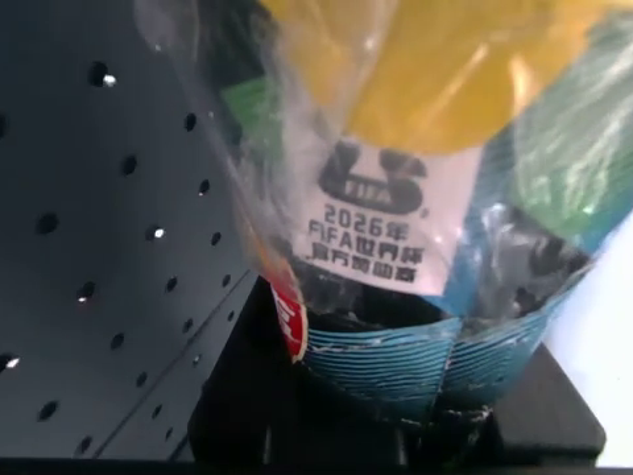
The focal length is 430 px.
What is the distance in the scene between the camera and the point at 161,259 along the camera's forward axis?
14.0 cm

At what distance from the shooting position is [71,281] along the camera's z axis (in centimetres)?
11.0

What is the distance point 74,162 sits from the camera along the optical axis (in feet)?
0.32

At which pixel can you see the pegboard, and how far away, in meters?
(58, 238), 0.102 meters

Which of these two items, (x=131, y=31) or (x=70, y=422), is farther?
(x=70, y=422)

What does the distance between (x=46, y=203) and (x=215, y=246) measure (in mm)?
74

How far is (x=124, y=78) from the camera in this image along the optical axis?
102mm

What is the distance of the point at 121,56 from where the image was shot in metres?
0.10

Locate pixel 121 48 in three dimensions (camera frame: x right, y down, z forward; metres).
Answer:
(-0.043, -0.042, 0.099)

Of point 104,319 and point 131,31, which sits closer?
point 131,31

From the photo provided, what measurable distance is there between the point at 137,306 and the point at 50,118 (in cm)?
6.6

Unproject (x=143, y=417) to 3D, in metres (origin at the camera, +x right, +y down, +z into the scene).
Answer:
(-0.064, 0.067, 0.161)

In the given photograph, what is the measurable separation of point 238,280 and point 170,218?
0.209ft

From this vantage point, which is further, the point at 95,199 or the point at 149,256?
the point at 149,256

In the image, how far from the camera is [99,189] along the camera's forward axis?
10.7 centimetres

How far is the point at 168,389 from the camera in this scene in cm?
17.1

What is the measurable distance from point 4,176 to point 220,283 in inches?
4.05

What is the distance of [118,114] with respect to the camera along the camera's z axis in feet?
0.34
